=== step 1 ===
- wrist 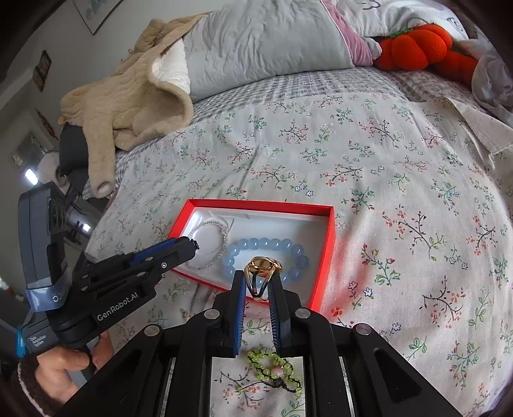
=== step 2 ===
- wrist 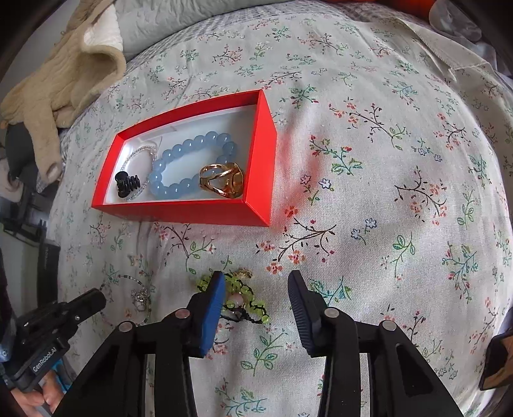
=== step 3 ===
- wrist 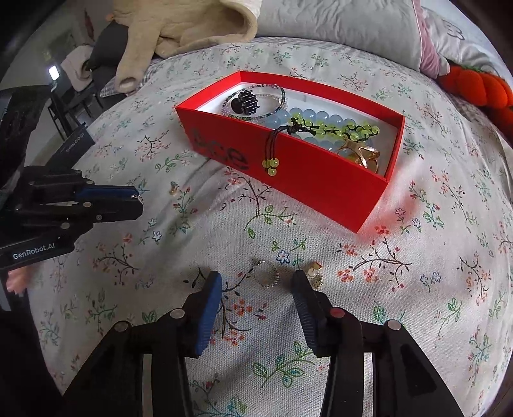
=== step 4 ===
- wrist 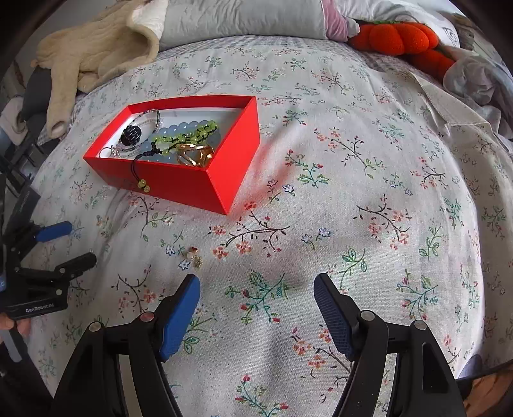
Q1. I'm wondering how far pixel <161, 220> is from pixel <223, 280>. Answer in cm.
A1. 7.6 centimetres.

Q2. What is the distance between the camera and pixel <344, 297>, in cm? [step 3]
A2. 10.8 centimetres.

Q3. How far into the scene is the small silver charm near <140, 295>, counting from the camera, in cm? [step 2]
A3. 17.8 centimetres.

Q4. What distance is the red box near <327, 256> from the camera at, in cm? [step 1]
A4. 15.1 centimetres.

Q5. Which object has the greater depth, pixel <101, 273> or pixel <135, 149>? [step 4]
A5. Pixel <135, 149>.

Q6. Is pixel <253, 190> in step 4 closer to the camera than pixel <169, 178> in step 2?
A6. No.

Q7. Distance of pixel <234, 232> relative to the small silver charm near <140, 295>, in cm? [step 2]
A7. 13.0 centimetres.

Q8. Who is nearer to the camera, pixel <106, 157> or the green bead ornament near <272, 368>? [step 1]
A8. The green bead ornament near <272, 368>.

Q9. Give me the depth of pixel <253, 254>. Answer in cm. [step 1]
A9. 18.7 centimetres.

